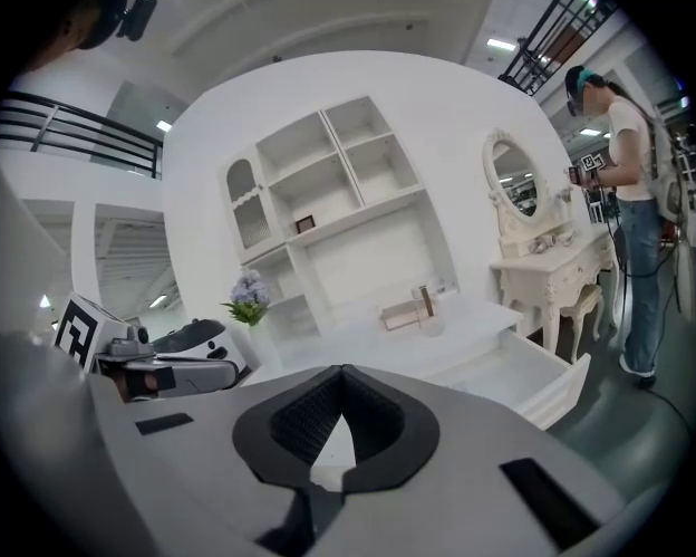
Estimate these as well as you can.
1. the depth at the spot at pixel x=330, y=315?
roughly 40.0 inches
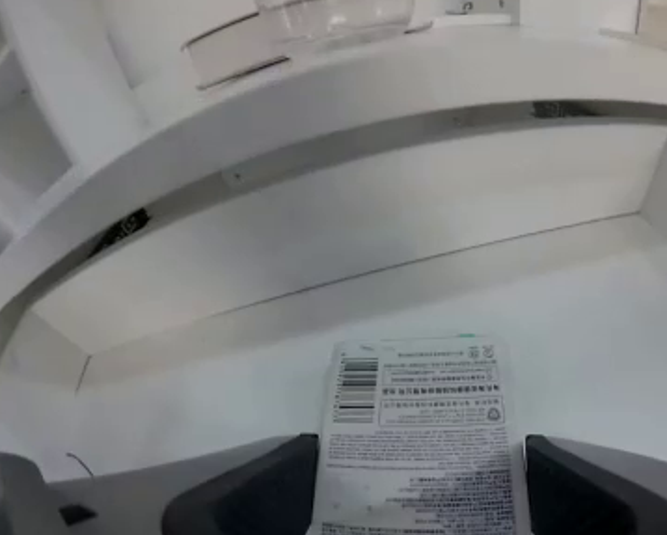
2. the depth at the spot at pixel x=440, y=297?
roughly 6.6 inches
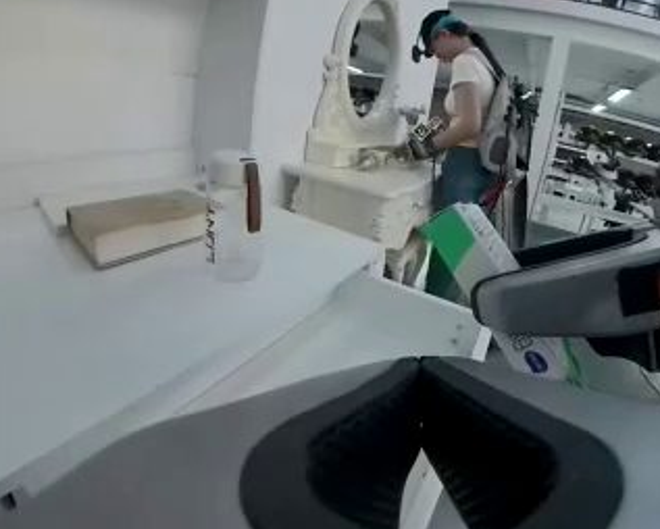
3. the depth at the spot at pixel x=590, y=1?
roughly 85.2 inches
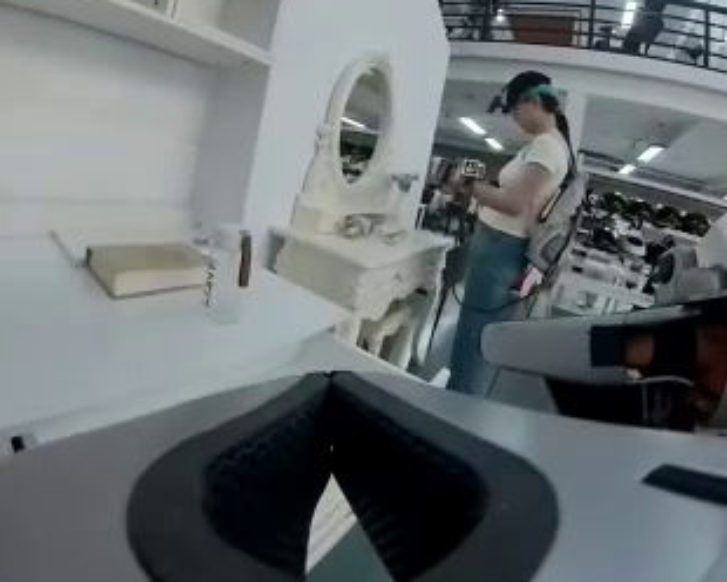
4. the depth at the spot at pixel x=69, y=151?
roughly 23.9 inches
